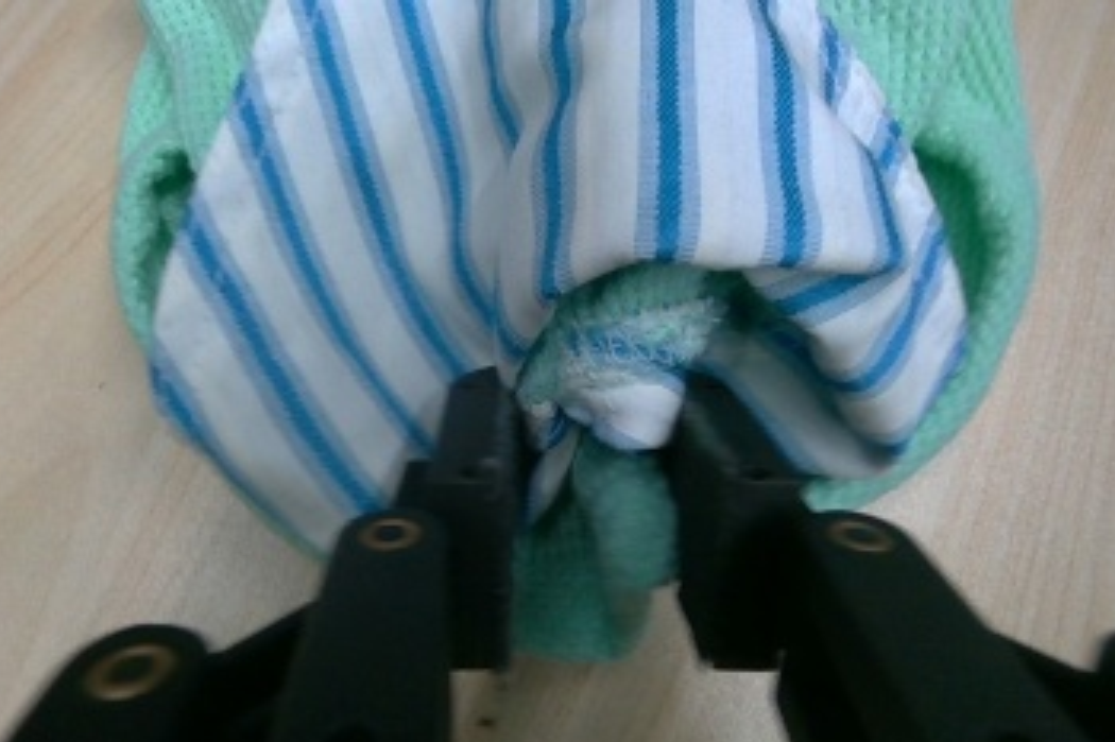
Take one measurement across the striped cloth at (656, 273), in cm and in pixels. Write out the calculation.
Physical size ≈ 9.2 cm
Endpoints: (164, 273), (957, 273)
Apparent size = 957 - 164 = 793 px
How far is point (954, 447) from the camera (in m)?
0.116
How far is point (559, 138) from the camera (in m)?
0.077
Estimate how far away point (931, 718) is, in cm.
4.7
